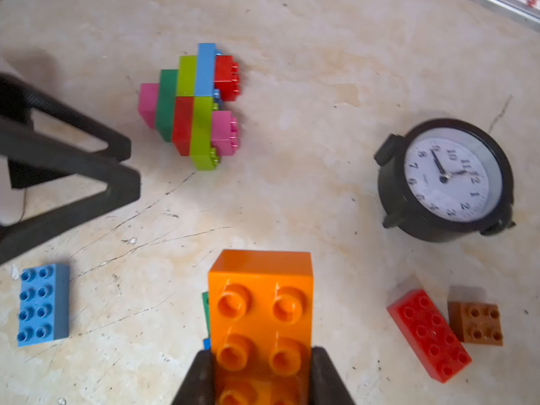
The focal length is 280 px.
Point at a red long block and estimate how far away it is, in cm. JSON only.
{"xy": [430, 335], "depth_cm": 23.8}
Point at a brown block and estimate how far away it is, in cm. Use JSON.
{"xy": [475, 322], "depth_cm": 24.0}
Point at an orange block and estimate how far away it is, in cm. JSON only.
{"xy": [261, 314], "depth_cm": 8.5}
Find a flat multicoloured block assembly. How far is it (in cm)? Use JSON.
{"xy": [191, 103], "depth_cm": 29.3}
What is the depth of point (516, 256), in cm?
27.3
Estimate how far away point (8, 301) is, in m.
0.274
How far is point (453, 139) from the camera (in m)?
0.270
